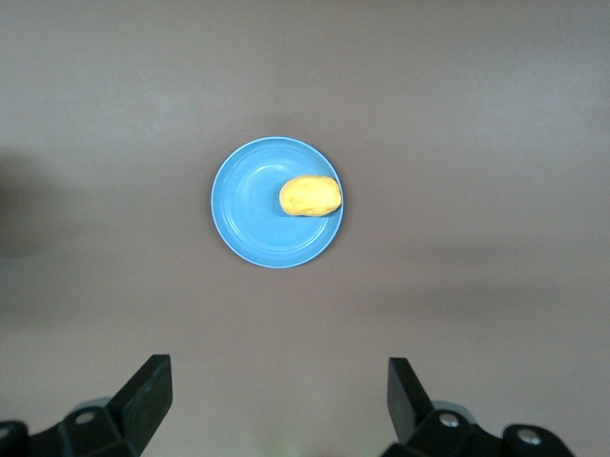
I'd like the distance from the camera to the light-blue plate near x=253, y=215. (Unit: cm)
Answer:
Around 58 cm.
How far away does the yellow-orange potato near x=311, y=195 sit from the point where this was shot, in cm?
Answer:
Around 53 cm.
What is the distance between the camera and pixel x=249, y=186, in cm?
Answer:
Around 57 cm.
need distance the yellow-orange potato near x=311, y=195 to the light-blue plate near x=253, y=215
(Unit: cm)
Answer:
Around 10 cm.
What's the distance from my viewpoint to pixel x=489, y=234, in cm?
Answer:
Around 58 cm.
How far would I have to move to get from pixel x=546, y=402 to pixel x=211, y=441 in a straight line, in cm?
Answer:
Around 60 cm.
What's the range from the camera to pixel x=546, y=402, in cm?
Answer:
Around 64 cm.
